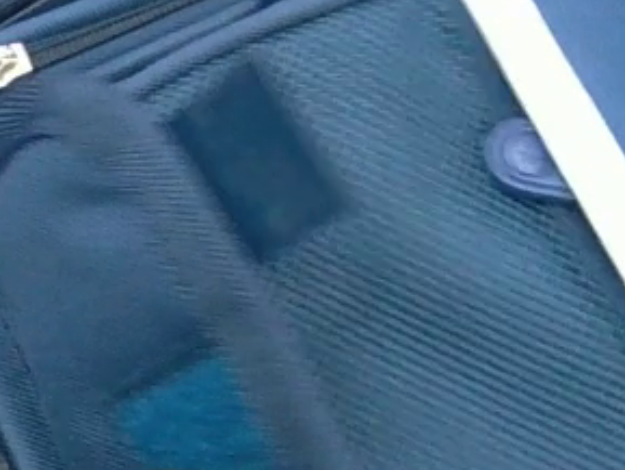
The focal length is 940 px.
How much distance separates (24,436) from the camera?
0.548 ft

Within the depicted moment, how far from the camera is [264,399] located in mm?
167

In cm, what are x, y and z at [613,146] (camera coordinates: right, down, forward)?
(5.0, -1.5, 17.9)

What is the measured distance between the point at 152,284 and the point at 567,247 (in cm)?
7.3

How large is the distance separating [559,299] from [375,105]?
4.7 centimetres

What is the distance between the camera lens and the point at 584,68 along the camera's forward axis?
181 mm

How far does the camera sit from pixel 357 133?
0.597 feet

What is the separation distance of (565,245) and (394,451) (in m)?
0.047

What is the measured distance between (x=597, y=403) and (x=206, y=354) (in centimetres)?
6.7

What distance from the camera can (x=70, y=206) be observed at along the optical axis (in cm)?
17.6

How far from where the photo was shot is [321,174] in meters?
0.181

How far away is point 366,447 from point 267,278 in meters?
0.035

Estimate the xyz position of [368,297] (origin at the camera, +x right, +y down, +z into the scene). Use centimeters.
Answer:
(0.9, 1.1, 17.7)

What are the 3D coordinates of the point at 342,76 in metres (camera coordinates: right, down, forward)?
(0.005, -0.030, 0.183)

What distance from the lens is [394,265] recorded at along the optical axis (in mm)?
178

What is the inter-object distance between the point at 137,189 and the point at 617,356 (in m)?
0.088

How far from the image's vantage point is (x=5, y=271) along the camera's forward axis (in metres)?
0.176

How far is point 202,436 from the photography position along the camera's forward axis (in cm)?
16.6
